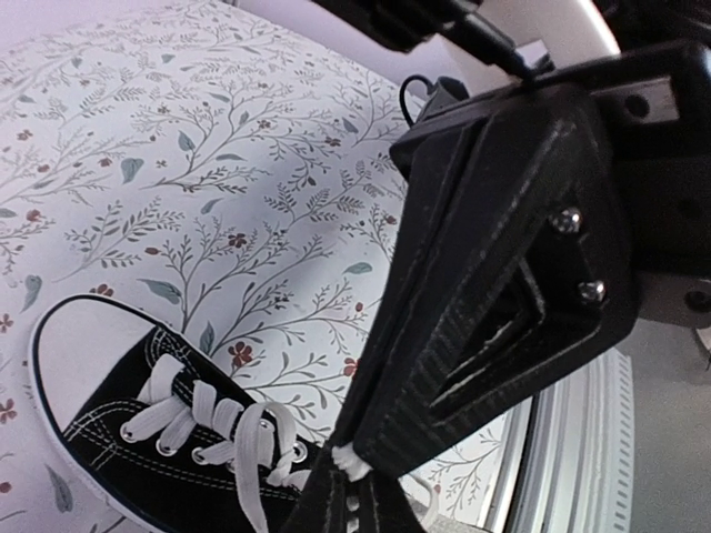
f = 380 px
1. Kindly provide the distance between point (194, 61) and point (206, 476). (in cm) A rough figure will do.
46 centimeters
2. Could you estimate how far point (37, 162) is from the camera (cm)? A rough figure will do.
23 centimeters
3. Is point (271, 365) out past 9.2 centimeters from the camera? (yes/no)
Yes
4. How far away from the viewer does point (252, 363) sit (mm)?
214 millimeters
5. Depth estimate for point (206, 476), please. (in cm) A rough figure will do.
14 centimeters
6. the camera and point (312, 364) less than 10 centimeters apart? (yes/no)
No
